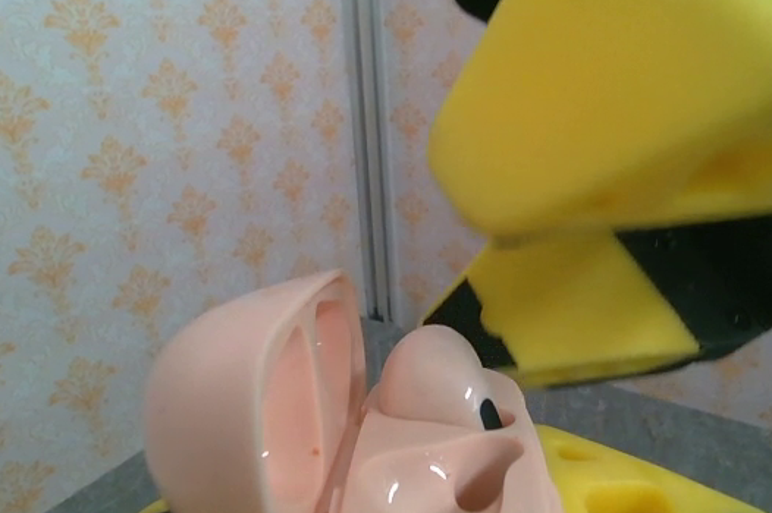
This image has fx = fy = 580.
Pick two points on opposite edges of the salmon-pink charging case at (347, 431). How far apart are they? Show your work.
Physical size ≈ 4.2 cm
Endpoints: (146, 431), (534, 431)
Size in the image = 534 − 146 = 388 px
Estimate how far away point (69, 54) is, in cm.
47.1
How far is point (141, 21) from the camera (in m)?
0.516
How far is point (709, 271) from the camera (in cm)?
14.2
